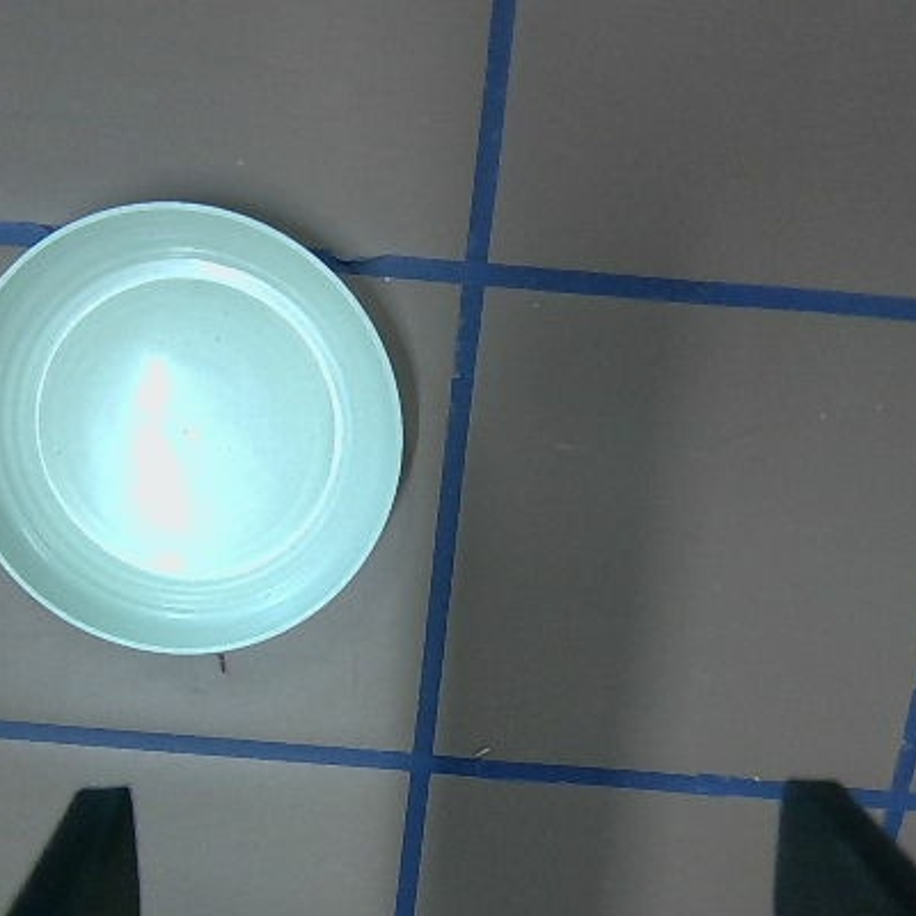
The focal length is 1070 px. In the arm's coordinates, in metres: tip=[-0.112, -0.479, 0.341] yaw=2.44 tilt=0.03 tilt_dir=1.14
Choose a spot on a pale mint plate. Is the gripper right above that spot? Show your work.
Pale mint plate: pixel (172, 417)
Where the gripper would land: (413, 456)
Offset right in the picture: about -0.108 m
Offset up in the picture: about 0.020 m
Picture right, in the arm's axes = (cos(yaw), sin(yaw)) = (cos(2.44), sin(2.44)) = (-0.764, 0.645)
Picture up, in the arm's axes = (-sin(yaw), cos(yaw)) = (-0.645, -0.764)
Move = offset right * picture right + offset up * picture up = -0.108 * (-0.764, 0.645) + 0.020 * (-0.645, -0.764) = (0.070, -0.085) m
Goal = tip + move = (-0.112, -0.479) + (0.070, -0.085) = (-0.042, -0.564) m
Distance to move = sqrt(0.070^2 + (-0.085)^2) = 0.110 m
Lined up (within 0.02 m)? 0.110 >= 0.02, so no
